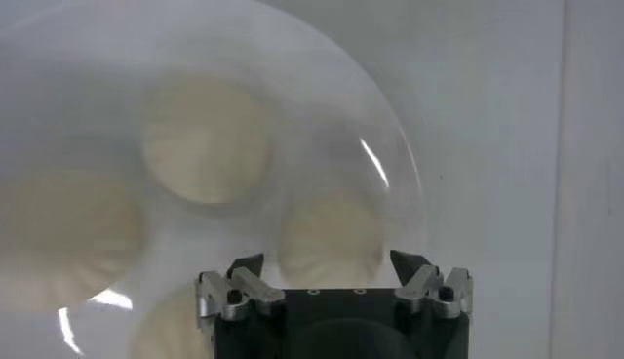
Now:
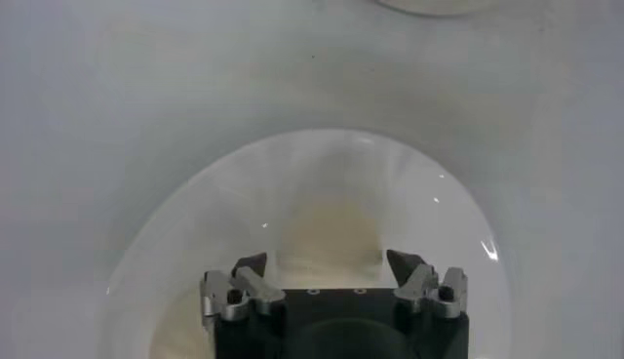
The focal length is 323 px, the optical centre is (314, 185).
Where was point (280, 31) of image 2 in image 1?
out of view
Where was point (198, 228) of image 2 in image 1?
[28, 93]
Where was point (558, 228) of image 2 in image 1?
[477, 135]
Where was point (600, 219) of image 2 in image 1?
[520, 128]
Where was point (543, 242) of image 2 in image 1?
[462, 149]
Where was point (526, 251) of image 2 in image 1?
[445, 157]
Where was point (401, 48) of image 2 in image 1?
out of view
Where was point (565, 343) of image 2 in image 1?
[490, 259]
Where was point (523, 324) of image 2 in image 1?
[445, 236]
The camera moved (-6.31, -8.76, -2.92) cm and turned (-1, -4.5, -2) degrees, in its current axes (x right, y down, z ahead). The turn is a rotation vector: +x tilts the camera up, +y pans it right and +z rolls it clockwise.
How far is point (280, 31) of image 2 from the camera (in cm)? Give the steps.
In image 1: out of view, so can't triangulate
Depth by eye ≈ 24.2 cm
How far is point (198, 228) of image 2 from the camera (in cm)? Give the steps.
In image 1: (28, 93)
Lens distortion: small
With the camera's turn undone = (28, 93) rotated by (1, 4.5, 2) degrees = (72, 84)
Shift in y = 84 − 228 = -144 px
Pixels from centre = 84 − 185 = -101 px
Depth = (focal length × move down − pixels from centre × move ahead) / shift = (323 × (-8.76) − (-101) × (-2.92)) / (-144) = (-2829.48 − 294.92) / (-144) = -3124.4 / (-144) = 21.7 cm
